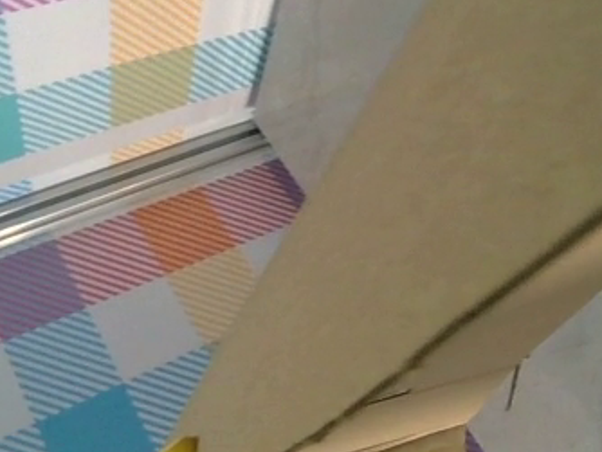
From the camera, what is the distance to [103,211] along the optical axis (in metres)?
0.752

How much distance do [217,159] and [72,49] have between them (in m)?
0.251

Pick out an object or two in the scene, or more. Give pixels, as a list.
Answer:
- paper box (523, 103)

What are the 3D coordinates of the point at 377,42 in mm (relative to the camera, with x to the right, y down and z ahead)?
(60, -146, 569)

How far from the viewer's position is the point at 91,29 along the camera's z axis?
22.87 inches

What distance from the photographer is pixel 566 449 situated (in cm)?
55.1

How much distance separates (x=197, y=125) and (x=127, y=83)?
0.131 m

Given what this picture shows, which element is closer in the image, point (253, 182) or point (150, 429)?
point (150, 429)

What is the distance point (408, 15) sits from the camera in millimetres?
529

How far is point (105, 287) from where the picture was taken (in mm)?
713

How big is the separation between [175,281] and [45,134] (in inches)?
7.86

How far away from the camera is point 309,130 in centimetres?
70.8

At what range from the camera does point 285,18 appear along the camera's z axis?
2.199ft

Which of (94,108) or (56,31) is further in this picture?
(94,108)

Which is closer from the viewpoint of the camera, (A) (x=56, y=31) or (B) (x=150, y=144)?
(A) (x=56, y=31)

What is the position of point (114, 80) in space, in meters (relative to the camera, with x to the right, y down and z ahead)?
(-0.174, -0.136, 0.649)

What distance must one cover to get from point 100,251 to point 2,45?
25.5cm

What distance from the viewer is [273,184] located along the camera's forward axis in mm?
829
